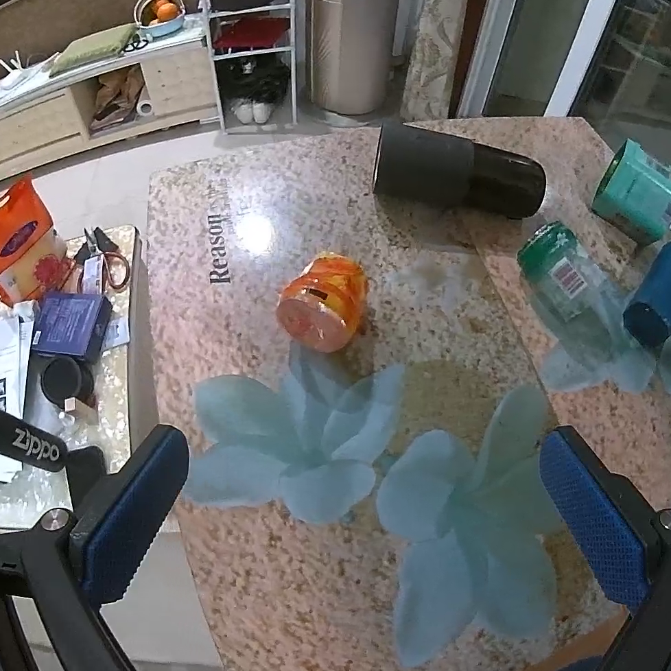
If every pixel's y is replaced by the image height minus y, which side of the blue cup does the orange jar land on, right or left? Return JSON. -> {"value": "left"}
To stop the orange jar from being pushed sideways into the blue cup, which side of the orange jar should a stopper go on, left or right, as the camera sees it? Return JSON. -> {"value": "right"}
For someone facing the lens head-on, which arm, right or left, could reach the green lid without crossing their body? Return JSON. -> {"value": "left"}
